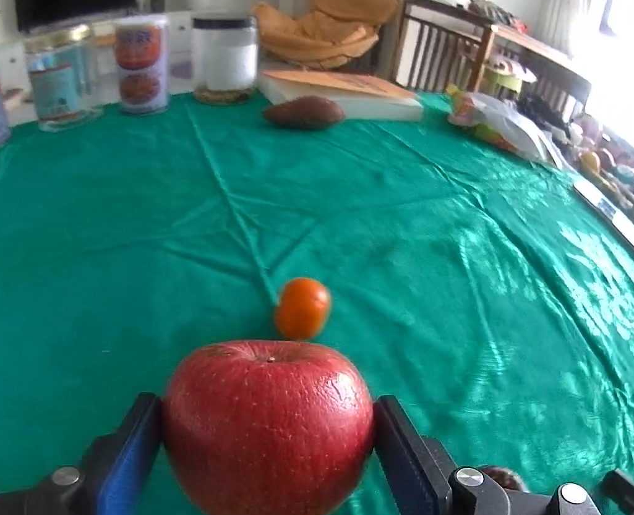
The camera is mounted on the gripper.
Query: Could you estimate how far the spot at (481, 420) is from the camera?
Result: 184 mm.
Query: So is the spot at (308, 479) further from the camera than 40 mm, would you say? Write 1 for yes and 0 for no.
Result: 1
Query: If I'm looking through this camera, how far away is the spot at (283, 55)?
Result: 1729 mm.
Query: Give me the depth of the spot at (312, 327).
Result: 192 mm.
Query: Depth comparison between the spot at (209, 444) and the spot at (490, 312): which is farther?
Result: The spot at (490, 312).
